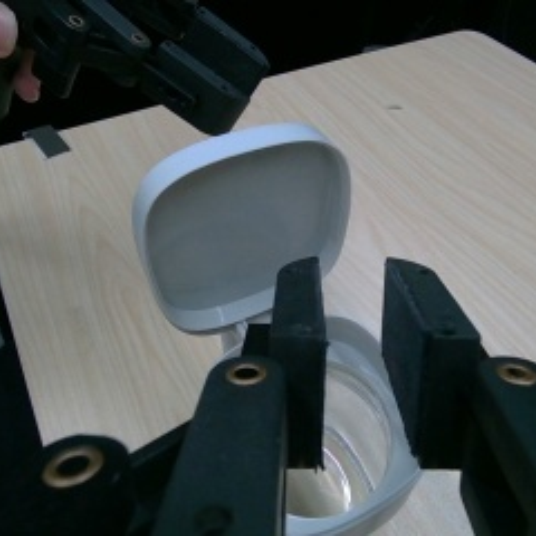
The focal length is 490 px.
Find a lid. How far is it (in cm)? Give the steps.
Location: (242, 199)
Edge pixels: (143, 261), (350, 181)
Size in pixels = sqrt((350 - 143)^2 + (261 - 181)^2) = 222 px
Real size: about 7.2 cm
Distance from the camera = focal length * real size / size in pixels = 490 * 7.2 / 222 = 15.9 cm
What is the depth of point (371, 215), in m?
0.39
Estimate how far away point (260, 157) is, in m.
0.14
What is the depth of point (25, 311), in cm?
31.1
